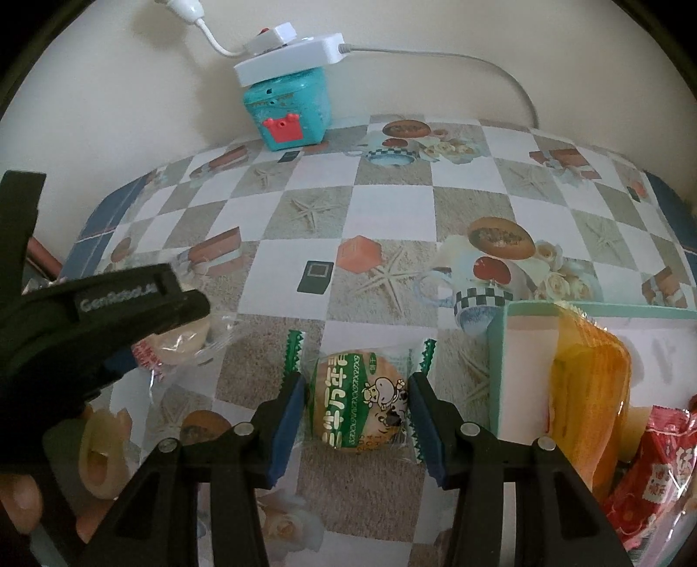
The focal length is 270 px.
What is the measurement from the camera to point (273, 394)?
146 mm

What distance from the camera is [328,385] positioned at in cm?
11.8

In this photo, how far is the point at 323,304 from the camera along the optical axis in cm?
16.7

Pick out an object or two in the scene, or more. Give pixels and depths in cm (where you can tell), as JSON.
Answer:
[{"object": "pale green tray", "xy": [497, 362], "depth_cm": 11.3}, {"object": "red snack packet", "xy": [654, 470]}, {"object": "orange packet", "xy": [587, 392]}, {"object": "white power strip", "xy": [287, 57]}]

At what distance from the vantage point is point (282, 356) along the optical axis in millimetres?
156

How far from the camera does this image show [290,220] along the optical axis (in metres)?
0.206

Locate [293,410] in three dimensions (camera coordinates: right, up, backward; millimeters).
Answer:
(-22, -39, -94)

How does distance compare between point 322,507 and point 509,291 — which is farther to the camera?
point 509,291

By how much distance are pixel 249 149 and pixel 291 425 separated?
0.337 meters

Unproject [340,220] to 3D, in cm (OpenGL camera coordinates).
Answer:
(-0.9, 6.5, -19.6)

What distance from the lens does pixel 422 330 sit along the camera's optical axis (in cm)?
14.9

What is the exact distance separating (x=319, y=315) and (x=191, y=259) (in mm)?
143

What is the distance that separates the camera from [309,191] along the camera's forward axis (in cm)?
22.0

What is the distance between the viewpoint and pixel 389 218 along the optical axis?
190mm

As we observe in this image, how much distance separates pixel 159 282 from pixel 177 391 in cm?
11.3

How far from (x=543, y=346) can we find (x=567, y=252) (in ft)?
0.287

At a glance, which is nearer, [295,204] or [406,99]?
[295,204]

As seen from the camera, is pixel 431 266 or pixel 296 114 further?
pixel 296 114
